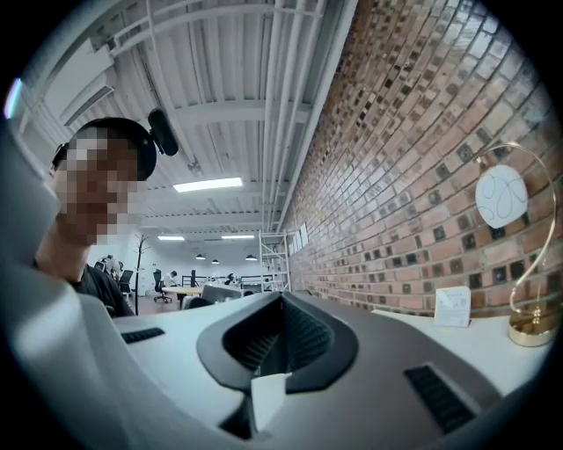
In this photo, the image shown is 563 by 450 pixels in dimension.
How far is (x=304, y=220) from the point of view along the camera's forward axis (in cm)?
177.2

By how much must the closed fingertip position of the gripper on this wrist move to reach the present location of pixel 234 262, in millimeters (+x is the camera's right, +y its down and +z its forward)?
(-1647, 1337, 4384)

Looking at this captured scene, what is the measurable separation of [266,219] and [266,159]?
2290mm

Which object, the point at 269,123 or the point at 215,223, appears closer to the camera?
the point at 269,123

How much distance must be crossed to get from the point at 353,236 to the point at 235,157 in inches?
89.57

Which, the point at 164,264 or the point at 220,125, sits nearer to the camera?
the point at 220,125

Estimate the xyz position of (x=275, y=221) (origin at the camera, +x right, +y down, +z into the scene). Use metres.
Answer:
(-0.162, -0.075, 4.190)

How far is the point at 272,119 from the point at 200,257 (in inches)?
189.43

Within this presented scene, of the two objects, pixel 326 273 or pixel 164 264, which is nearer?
pixel 326 273

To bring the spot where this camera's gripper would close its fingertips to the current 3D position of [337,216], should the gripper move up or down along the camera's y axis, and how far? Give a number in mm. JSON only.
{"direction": "up", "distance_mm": 106}

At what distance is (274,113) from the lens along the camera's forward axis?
4.097 ft

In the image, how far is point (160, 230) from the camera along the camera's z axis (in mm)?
4064

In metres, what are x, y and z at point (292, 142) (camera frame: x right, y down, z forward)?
(0.189, -1.315, 1.967)

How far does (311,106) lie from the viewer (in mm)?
1371

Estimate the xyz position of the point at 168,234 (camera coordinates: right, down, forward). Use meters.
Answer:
(-4.235, 0.409, 4.128)

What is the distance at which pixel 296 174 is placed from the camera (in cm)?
208.7

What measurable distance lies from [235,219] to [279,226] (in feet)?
4.623

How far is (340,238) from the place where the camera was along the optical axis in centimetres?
94.0

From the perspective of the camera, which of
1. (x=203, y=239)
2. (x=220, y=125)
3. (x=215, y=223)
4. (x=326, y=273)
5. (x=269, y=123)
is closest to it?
(x=326, y=273)

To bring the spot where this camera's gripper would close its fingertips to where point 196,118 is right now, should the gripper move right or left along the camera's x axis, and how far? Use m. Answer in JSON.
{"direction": "left", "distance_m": 1.023}

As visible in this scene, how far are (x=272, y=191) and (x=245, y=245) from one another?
2783mm

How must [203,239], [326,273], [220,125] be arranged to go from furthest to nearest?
[203,239] → [220,125] → [326,273]

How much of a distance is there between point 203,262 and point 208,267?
0.260 m

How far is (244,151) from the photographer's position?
208.5 cm

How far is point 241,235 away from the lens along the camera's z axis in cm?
445.1

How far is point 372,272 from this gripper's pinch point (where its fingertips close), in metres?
0.755

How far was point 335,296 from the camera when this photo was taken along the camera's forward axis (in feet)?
3.220
